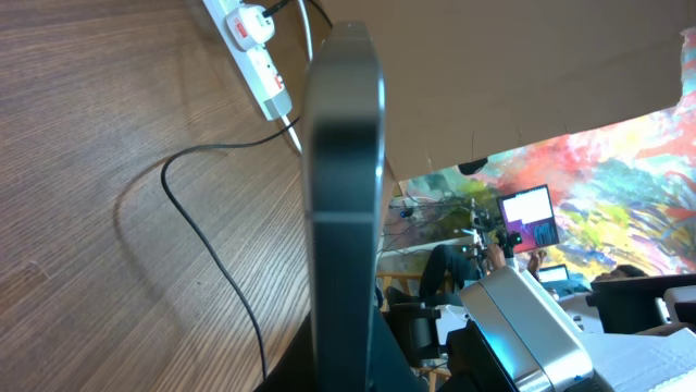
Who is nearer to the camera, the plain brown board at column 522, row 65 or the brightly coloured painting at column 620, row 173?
the plain brown board
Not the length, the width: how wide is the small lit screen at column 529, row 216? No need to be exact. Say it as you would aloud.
thirty-three centimetres
